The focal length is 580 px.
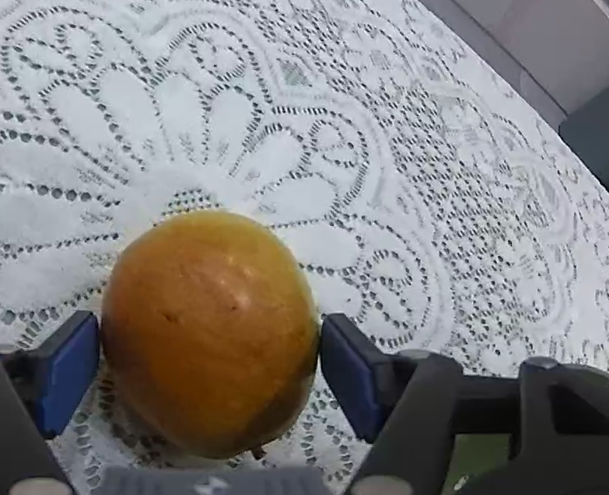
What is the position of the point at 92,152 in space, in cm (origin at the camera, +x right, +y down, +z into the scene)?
(-7.6, -3.4, 19.8)

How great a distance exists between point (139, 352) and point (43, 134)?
0.345ft

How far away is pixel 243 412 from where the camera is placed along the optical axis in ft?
0.414

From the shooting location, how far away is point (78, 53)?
213 millimetres

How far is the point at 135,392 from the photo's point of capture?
0.131 meters

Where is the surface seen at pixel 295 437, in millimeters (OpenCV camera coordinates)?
(-2, 67, 199)

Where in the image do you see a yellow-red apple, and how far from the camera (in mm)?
(211,332), 123 mm

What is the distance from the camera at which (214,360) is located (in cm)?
12.3

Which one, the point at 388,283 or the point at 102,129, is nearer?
the point at 102,129

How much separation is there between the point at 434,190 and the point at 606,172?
1363 mm

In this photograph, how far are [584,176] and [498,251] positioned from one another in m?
0.182

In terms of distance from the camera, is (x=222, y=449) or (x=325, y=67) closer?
(x=222, y=449)

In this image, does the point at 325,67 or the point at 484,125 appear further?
the point at 484,125

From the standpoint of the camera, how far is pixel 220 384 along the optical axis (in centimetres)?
12.3

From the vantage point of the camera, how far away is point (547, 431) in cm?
7.3

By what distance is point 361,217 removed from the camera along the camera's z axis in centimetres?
26.4

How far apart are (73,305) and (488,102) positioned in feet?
1.063

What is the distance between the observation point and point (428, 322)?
0.261m
